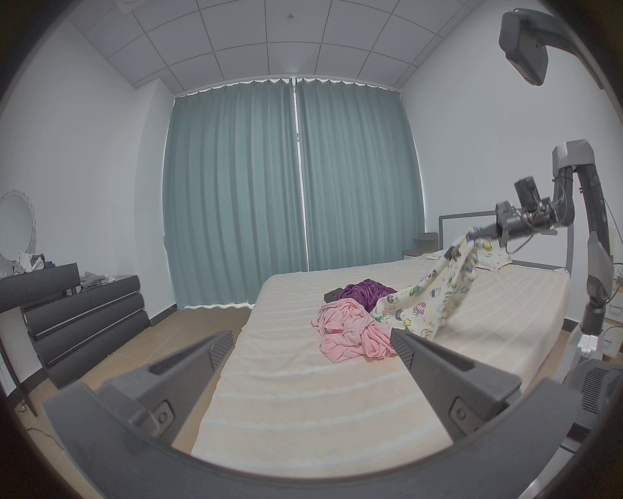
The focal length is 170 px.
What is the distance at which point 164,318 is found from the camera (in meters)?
1.457

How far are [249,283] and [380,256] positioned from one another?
157.2cm

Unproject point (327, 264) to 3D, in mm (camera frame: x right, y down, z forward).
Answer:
(199, 171, 1887)

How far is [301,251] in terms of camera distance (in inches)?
72.01

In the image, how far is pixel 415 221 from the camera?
201.6cm

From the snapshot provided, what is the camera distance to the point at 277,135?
5.566 feet

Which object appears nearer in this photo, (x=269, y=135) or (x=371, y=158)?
(x=269, y=135)

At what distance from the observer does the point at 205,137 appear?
159.0 cm

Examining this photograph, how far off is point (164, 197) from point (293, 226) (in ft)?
5.335

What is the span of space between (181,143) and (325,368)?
2584 millimetres

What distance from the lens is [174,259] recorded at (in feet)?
5.450

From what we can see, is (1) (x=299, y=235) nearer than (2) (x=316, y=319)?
No

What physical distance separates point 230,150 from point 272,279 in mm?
1540

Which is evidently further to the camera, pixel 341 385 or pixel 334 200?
pixel 334 200

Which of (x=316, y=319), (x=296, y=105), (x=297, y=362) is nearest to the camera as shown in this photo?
(x=297, y=362)

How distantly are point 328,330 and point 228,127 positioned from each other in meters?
2.293

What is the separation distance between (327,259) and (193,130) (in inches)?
91.78

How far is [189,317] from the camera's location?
1567 mm

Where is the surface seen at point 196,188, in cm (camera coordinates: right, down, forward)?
(-131.1, -69.9, 164.1)

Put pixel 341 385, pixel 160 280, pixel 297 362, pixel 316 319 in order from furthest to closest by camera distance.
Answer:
pixel 160 280 > pixel 316 319 > pixel 297 362 > pixel 341 385

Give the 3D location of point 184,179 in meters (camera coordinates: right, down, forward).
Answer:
(-1.487, -0.824, 1.606)

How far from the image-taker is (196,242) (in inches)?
67.20

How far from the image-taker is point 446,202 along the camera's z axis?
5.190 feet
